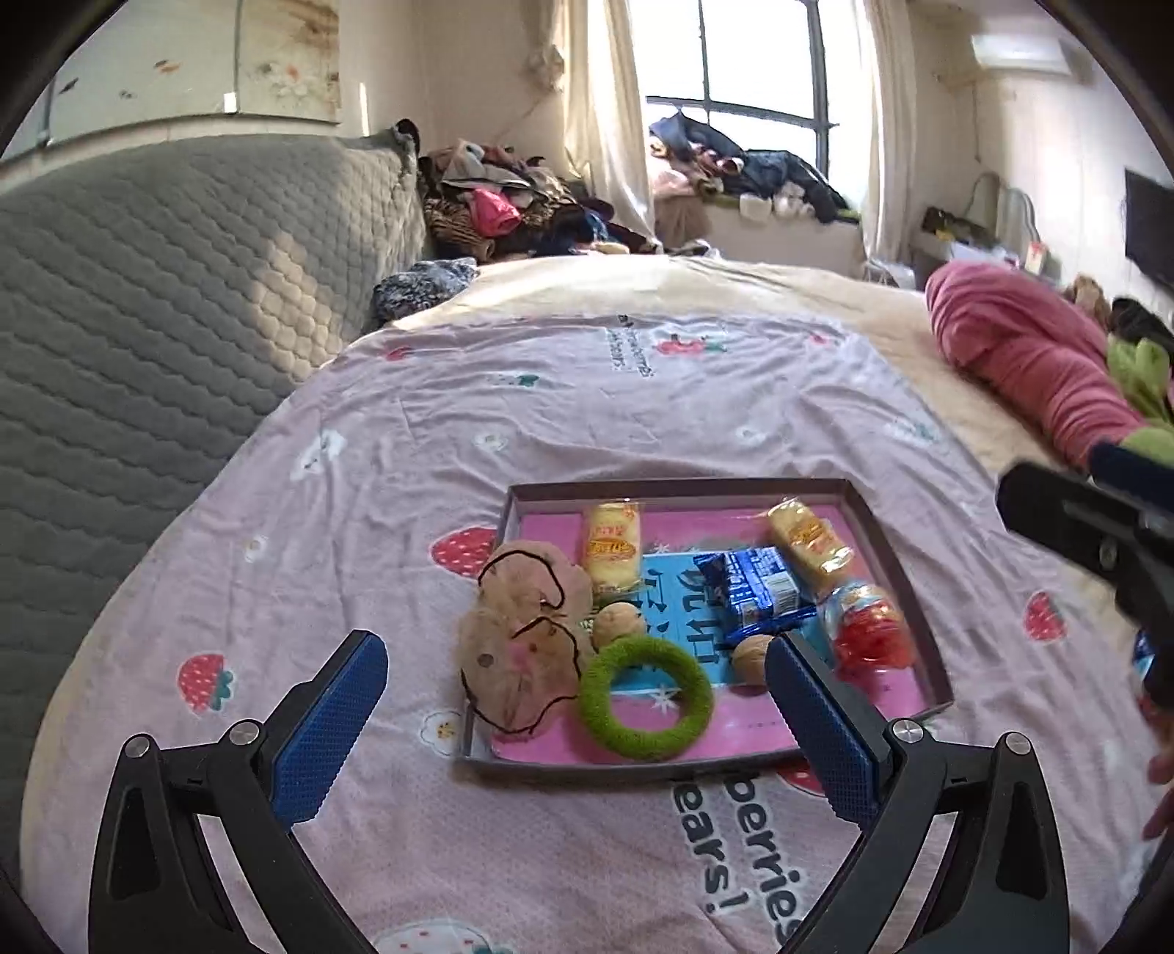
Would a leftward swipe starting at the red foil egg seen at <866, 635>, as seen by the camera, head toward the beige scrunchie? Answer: Yes.
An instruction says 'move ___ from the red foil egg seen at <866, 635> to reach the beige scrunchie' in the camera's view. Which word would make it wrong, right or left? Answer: Right.
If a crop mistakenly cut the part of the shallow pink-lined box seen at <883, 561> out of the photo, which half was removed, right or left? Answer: Right.
